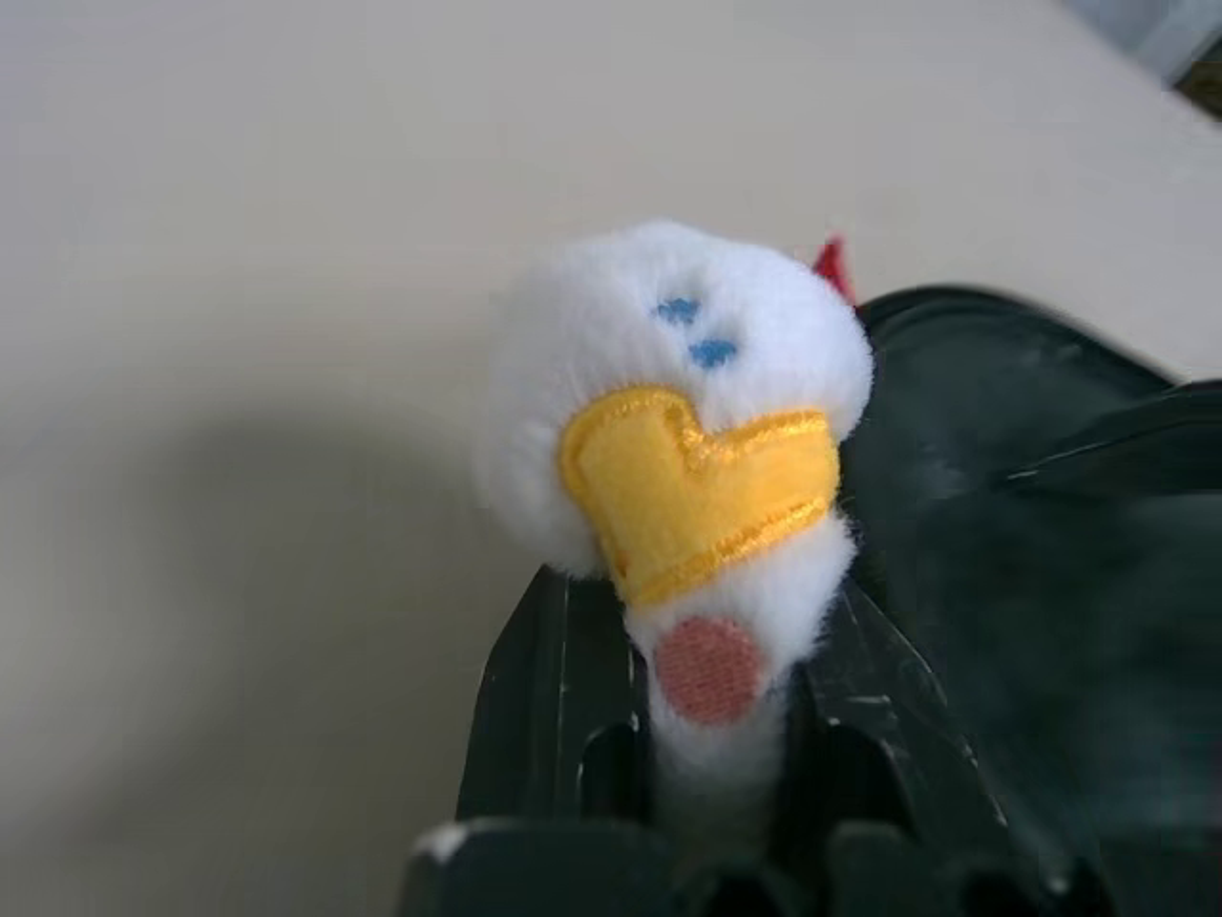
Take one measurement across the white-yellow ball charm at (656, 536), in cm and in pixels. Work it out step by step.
Real size ≈ 3.3 cm
Edge pixels: (503, 520), (850, 557)
Size in the image = √((850 − 503)² + (557 − 520)²) = 349 px
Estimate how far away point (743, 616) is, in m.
0.061
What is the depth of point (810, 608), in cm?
6.4
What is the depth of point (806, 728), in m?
0.062
